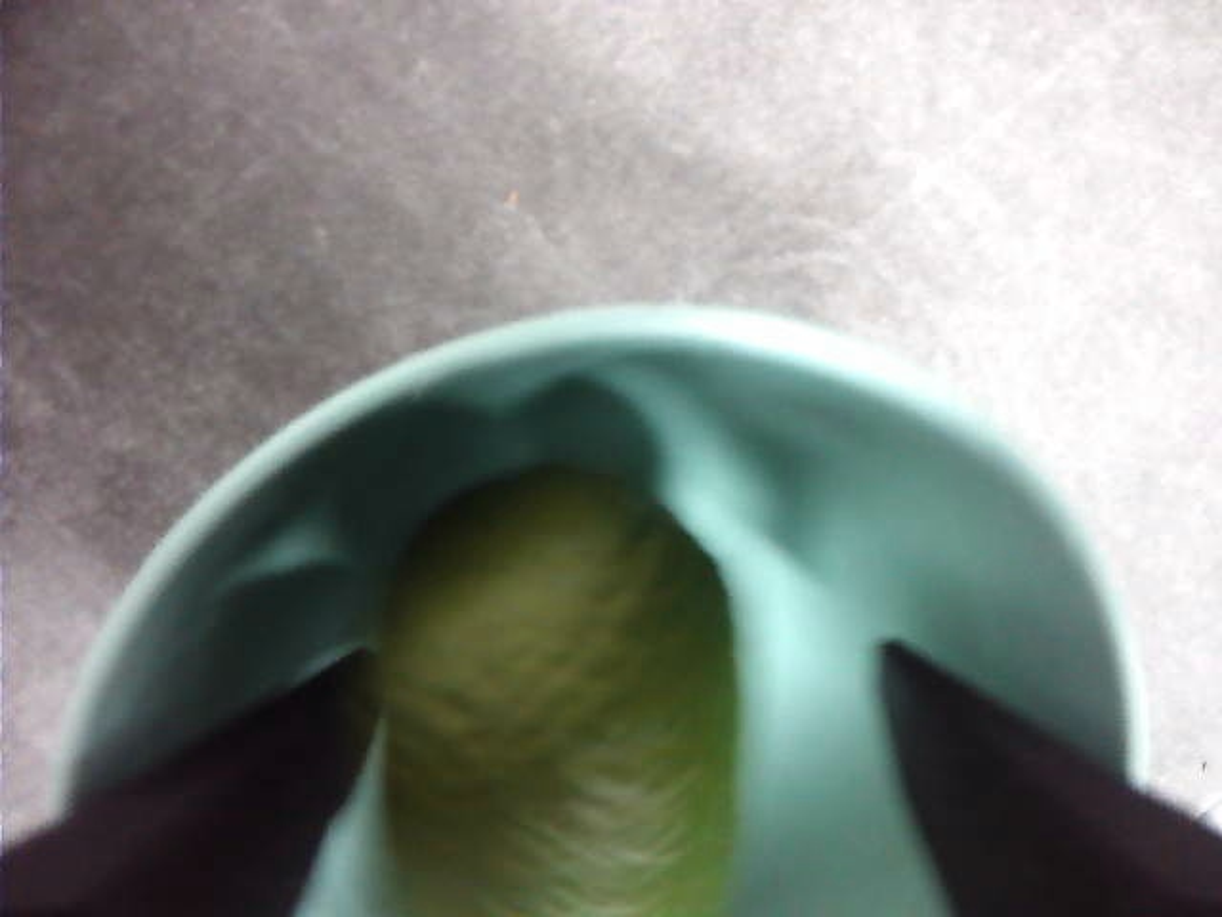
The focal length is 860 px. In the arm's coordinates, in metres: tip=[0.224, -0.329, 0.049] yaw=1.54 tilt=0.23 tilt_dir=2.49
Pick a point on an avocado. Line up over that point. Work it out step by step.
Avocado: at (554, 698)
Going straight down, the gripper lands at: (632, 666)
Error right in the picture ≈ -0.012 m
Error up in the picture ≈ 0.007 m (measured in the arm's xy plane; from this camera angle, the point appears below the landing spot)
Picture right, in the arm's axes = (cos(yaw), sin(yaw)) = (cos(1.54), sin(1.54)) = (0.031, 1.000)
Picture up, in the arm's axes = (-sin(yaw), cos(yaw)) = (-1.000, 0.031)
Move = error right × picture right + error up × picture up = -0.012 × (0.031, 1.000) + 0.007 × (-1.000, 0.031) = (-0.007, -0.012) m
New position = tip + move = (0.224, -0.329) + (-0.007, -0.012) = (0.217, -0.341) m
Length of the move = √((-0.007)² + (-0.012)²) = 0.014 m
Lined up before the move (within 0.02 m)? 0.014 < 0.02, so yes
